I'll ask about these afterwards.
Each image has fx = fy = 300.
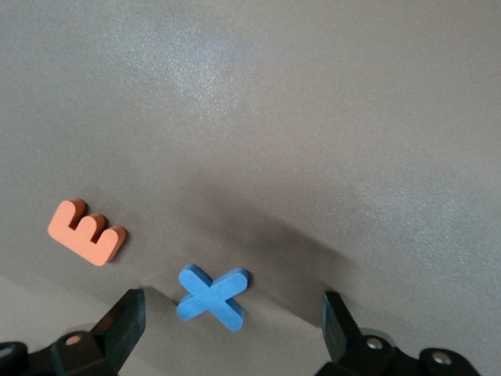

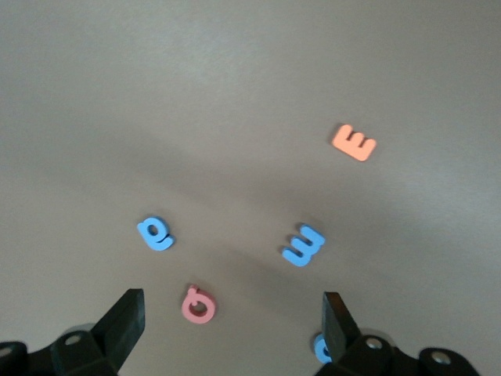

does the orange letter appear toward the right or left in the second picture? right
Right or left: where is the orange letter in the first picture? left
